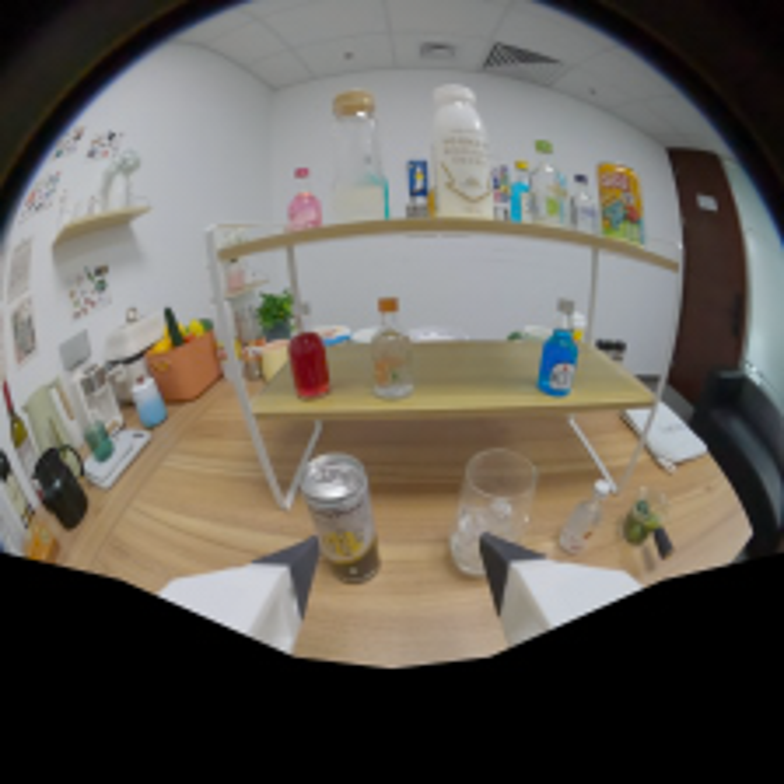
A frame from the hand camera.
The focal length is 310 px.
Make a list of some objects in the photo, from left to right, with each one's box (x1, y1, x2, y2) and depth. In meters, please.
orange basket: [144, 332, 220, 402]; 0.641 m
two-tier shelf rack: [206, 217, 682, 508]; 0.336 m
red bottle: [287, 332, 329, 399]; 0.287 m
small clear bottle: [287, 168, 322, 231]; 0.307 m
silver beverage can: [301, 455, 382, 581]; 0.221 m
clear bottle with orange cap: [332, 91, 388, 224]; 0.205 m
small clear bottle: [371, 298, 413, 399]; 0.278 m
white bottle: [434, 84, 494, 220]; 0.201 m
clear drinking glass: [452, 448, 539, 578]; 0.282 m
small clear bottle: [511, 161, 532, 224]; 0.284 m
small clear bottle: [532, 140, 560, 228]; 0.196 m
blue bottle: [539, 301, 578, 396]; 0.268 m
white bottle: [560, 480, 609, 553]; 0.255 m
small clear bottle: [570, 175, 598, 234]; 0.272 m

